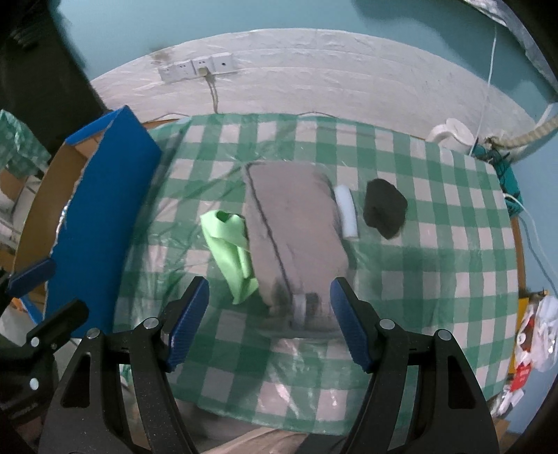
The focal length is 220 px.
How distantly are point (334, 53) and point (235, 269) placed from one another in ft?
2.233

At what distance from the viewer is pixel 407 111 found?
0.587 meters

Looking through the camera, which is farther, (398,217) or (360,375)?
(398,217)

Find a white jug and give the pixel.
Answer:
[453,136]

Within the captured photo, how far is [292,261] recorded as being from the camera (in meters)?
0.197

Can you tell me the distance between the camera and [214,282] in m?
0.233

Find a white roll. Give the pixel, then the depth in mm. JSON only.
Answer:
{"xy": [347, 211], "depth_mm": 243}

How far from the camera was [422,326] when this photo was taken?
0.187 m

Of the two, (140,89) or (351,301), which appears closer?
(351,301)

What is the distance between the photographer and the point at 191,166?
0.287 m

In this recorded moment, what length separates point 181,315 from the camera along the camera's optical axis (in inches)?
3.09

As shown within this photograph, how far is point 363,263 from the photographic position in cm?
23.1

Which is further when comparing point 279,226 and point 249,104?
point 249,104

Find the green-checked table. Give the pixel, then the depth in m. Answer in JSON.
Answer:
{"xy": [436, 251], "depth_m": 0.219}

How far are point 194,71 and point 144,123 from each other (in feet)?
1.662

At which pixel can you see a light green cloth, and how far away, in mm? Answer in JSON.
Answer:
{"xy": [232, 251], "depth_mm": 219}

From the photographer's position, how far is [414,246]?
22.9cm

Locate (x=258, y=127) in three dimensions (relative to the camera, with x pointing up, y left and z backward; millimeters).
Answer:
(149, 16, -300)

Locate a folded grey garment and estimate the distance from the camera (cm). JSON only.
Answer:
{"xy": [296, 231], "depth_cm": 21.1}

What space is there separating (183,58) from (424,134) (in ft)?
3.219

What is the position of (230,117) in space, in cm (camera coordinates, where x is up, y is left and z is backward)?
(17.4, 6.4, -31.1)

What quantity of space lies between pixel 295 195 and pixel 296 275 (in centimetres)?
8.6
